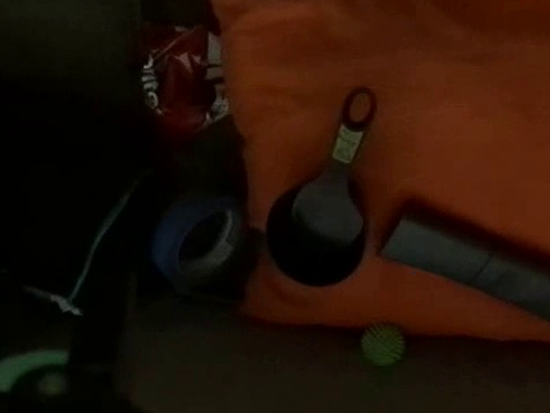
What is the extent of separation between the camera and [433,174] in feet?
2.145

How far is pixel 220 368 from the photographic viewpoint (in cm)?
79.1

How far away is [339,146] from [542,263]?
0.190 meters

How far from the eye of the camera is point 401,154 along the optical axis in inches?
25.56

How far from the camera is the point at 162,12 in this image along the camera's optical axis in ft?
2.622

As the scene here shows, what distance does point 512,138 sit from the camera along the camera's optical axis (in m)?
0.637

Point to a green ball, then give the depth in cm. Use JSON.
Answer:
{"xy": [383, 345], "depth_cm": 77.5}

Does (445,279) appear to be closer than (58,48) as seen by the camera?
Yes

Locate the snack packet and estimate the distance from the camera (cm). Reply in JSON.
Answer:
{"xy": [183, 81], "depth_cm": 74.8}

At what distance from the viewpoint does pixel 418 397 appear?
75.1 cm

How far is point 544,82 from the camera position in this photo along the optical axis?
624mm

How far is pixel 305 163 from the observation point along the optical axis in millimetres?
671

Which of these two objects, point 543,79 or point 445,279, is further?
point 445,279

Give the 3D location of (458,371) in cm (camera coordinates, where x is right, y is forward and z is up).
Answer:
(16.0, 76.6, -14.6)

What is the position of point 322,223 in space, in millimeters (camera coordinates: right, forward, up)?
(37, 678, -14)

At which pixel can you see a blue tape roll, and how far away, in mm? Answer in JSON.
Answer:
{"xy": [194, 242], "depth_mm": 859}

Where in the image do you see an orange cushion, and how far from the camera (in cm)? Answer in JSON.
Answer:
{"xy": [495, 45], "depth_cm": 61.8}

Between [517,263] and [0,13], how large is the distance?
0.513 meters

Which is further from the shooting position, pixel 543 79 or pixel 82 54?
pixel 82 54

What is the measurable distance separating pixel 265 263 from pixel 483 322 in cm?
20.0

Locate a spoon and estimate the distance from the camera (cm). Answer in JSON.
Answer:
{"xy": [316, 242], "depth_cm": 69.5}

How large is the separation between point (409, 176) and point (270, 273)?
19.0 cm
